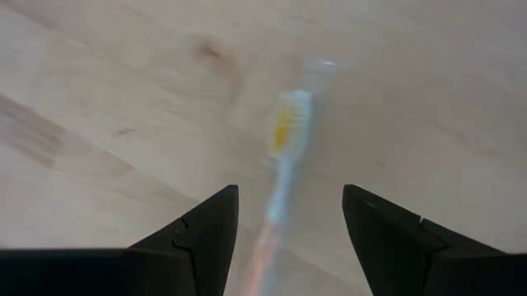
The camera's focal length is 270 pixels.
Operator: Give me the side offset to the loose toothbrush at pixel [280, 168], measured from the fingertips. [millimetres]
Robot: Left: 2 mm
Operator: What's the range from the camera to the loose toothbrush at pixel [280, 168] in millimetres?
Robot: About 146 mm
